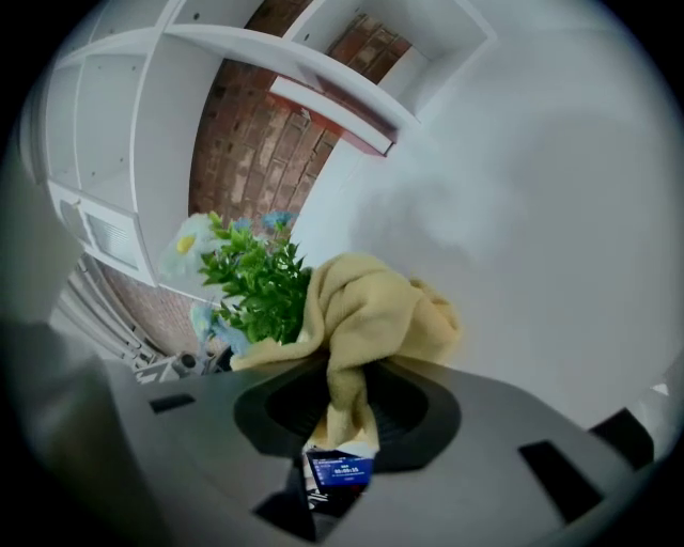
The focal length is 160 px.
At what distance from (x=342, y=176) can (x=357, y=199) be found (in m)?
0.184

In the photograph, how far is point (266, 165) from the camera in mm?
468

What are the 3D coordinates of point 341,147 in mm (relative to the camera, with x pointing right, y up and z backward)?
(-15, 359, -397)

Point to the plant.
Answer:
(258, 283)

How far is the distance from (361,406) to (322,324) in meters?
0.066

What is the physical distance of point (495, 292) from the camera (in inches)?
3.54

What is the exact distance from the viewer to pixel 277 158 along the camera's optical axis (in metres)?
0.460

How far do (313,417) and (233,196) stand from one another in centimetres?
72.4

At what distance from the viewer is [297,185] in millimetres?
538

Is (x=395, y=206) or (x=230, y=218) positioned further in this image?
(x=230, y=218)

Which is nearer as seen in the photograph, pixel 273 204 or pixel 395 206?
pixel 395 206

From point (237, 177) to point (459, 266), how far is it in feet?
2.298

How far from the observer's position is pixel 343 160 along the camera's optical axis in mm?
419

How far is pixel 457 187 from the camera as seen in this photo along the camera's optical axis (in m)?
0.137

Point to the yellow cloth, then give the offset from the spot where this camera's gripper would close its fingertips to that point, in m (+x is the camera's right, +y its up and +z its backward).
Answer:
(374, 311), offset (0.024, 0.029, 0.008)

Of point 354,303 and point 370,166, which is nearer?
point 354,303

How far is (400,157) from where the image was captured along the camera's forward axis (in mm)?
236

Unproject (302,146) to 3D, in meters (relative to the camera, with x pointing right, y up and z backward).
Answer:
(-0.144, 0.416, -0.446)

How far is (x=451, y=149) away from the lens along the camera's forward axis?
0.485 feet
